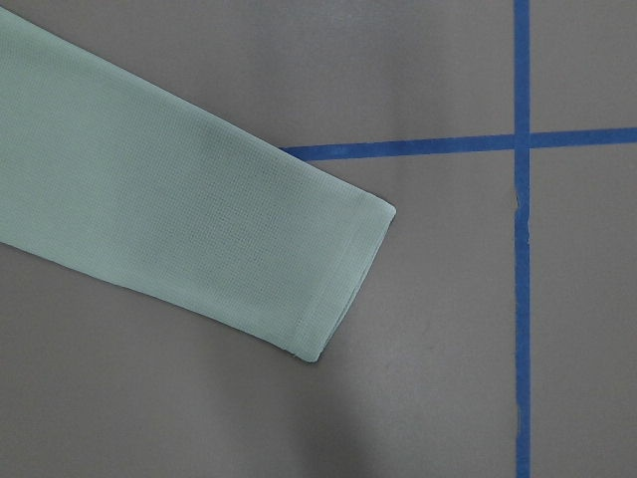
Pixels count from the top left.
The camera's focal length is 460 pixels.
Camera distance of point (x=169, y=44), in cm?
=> 31.0 centimeters
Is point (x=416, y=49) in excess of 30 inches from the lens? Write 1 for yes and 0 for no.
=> 0
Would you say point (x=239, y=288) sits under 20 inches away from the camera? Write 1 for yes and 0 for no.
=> 1
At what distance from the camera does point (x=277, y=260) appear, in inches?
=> 12.5 inches
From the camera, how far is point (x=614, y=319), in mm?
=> 313 millimeters
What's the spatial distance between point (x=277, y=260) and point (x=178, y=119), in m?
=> 0.116 meters
